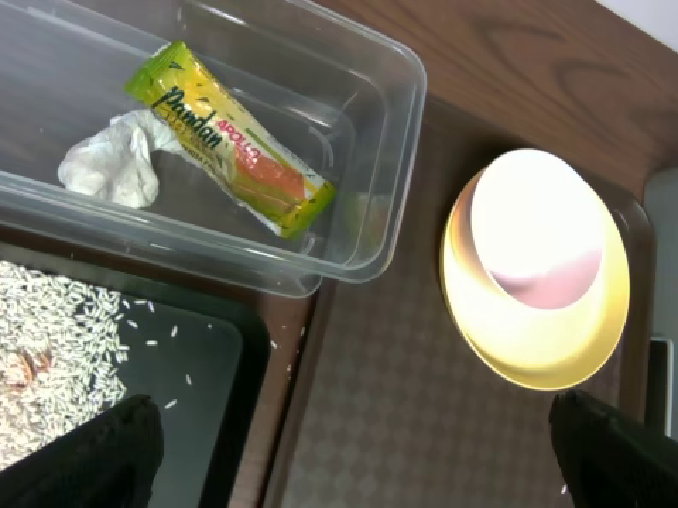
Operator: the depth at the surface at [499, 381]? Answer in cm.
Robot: 35.4 cm
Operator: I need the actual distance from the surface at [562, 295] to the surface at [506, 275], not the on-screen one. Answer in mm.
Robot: 46 mm
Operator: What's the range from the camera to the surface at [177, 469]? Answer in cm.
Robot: 27.2 cm
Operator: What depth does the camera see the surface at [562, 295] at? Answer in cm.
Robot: 33.2 cm
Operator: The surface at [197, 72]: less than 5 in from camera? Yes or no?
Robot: no
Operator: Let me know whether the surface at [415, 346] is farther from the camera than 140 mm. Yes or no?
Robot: yes
